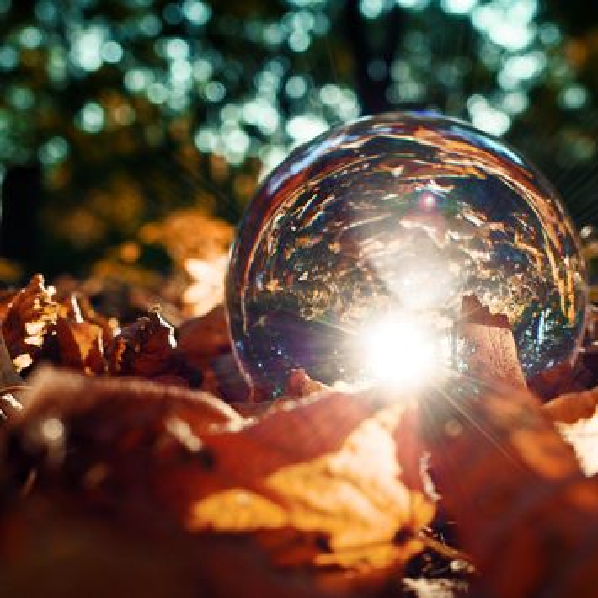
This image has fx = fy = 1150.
<question>How far is the crystal ball @ column 398, row 255 from me, looking through this camera, in m? Digits only.</question>
<answer>0.272</answer>
<question>I'm wondering whether the crystal ball @ column 398, row 255 is less wide than 0.04m.</question>
<answer>no</answer>
